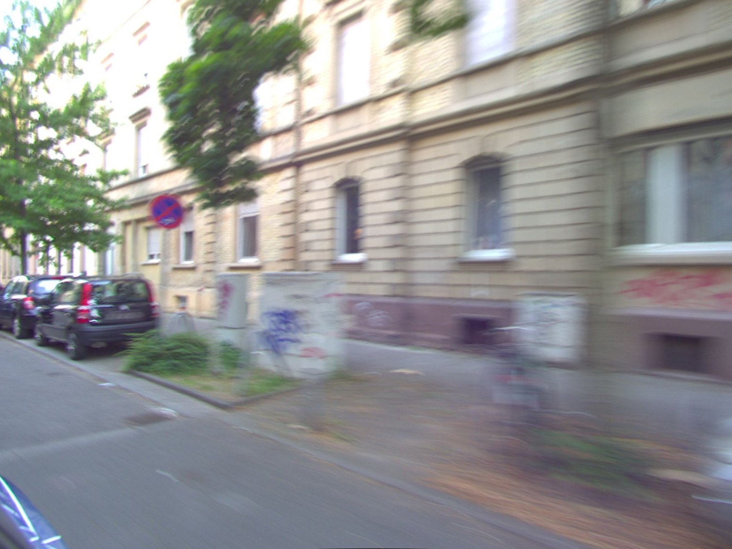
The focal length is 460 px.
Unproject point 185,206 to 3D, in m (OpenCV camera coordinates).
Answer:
(-2.97, -1.10, 7.58)

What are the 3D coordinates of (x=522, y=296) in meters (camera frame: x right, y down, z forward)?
(2.65, 0.36, 7.66)

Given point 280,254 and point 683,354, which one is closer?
point 683,354

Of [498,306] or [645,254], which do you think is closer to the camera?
[645,254]

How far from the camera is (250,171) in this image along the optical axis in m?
8.07

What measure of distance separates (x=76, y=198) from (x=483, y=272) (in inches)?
520

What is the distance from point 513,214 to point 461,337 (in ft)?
7.91

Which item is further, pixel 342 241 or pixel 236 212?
pixel 236 212

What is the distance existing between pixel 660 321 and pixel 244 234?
35.4 ft

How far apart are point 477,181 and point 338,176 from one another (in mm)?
3262

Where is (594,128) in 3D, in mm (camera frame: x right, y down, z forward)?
(1752, -1083, 3452)

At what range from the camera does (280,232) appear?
39.2 ft

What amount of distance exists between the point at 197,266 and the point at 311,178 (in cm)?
623

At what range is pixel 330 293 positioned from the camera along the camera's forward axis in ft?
21.9

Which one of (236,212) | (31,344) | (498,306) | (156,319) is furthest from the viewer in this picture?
(236,212)

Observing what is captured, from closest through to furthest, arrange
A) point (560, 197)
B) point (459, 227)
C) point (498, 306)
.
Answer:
point (560, 197) → point (498, 306) → point (459, 227)

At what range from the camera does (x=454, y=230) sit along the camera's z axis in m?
8.55

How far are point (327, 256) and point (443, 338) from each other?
3.60 m

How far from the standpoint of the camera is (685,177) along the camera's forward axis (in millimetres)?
6565

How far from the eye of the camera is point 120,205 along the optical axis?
19722 mm

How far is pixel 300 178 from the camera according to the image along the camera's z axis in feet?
38.2

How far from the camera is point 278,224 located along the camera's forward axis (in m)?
12.0

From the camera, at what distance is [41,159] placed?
15606 millimetres
